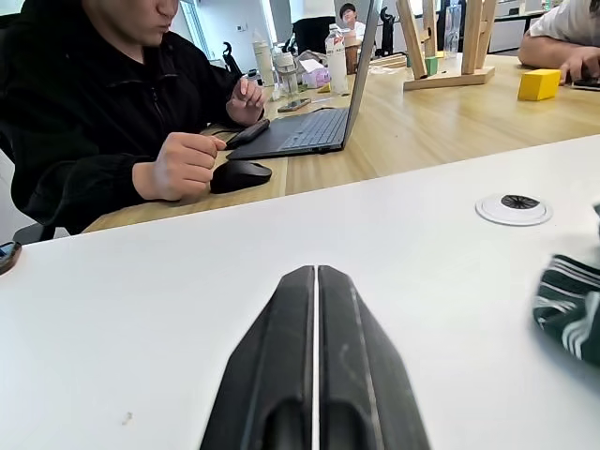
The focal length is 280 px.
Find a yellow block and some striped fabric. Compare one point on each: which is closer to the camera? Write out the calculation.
Yellow block: at (540, 83), depth ≈ 50.7 cm
Striped fabric: at (567, 300), depth ≈ 16.6 cm
Comparison: 16.6 < 50.7
Answer: striped fabric
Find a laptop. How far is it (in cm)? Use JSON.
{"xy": [320, 131], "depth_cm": 57.1}
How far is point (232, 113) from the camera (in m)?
0.764
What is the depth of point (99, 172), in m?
0.422
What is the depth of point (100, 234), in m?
0.360
